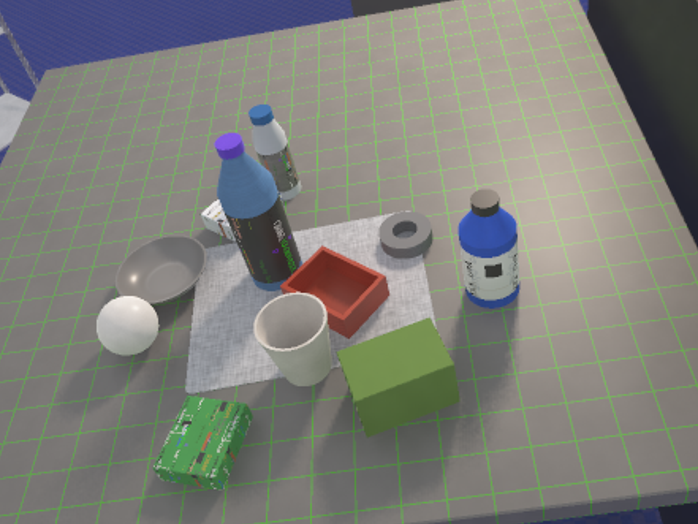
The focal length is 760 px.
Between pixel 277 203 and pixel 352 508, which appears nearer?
pixel 352 508

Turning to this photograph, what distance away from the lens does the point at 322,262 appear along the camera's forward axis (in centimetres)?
95.3

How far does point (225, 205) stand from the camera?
868mm

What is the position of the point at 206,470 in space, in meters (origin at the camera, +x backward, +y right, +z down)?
(-0.772, -0.141, 0.208)

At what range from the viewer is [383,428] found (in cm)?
78.8

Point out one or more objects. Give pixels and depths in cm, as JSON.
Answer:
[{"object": "box", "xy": [399, 375], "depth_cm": 75.4}, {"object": "bottle", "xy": [274, 151], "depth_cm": 102.0}, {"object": "bowl", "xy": [162, 269], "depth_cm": 102.2}]

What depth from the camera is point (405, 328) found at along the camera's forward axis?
2.603 ft

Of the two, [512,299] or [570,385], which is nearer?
[570,385]

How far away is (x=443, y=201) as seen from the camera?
1.016m

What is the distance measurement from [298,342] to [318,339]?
0.286 ft

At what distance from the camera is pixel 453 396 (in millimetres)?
788

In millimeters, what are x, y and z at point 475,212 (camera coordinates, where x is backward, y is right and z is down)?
(-798, 133, -52)

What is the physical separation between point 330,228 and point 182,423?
331 mm

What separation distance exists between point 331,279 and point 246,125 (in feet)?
1.279

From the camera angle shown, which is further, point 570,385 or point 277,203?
point 277,203

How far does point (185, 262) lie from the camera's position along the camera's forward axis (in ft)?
3.354

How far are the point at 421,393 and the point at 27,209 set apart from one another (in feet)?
2.373

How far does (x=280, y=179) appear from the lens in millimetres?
1053
